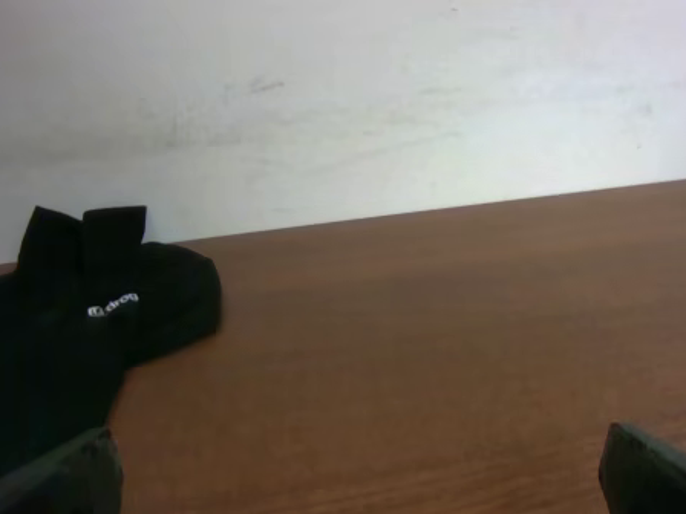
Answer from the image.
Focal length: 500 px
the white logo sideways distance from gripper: 0.24 m left
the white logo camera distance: 0.45 m
